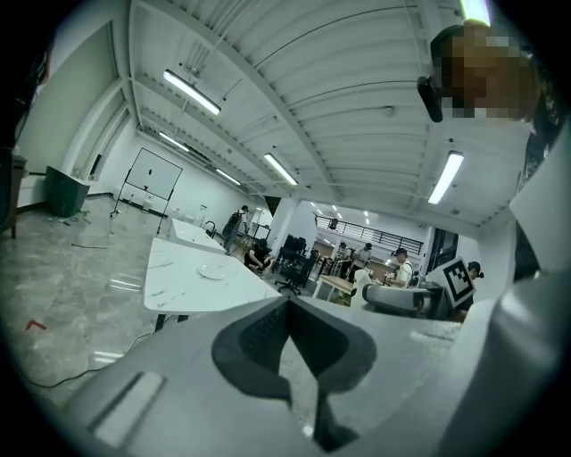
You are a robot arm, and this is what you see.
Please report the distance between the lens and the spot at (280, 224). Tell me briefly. The estimated depth of the spot at (280, 224) from the camera is 483.0 centimetres.
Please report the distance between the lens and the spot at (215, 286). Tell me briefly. The estimated depth of the spot at (215, 286) from the camera is 58.3 centimetres.
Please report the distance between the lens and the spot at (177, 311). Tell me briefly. The estimated depth of the spot at (177, 311) from the camera is 31.4 centimetres.
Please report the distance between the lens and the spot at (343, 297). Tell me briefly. The estimated depth of the spot at (343, 297) from the camera is 304.6 centimetres.
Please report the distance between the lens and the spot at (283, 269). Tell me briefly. The estimated depth of the spot at (283, 269) from the camera is 313.4 centimetres.
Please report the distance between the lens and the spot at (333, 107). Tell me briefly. The estimated depth of the spot at (333, 107) from the camera is 139.3 centimetres.
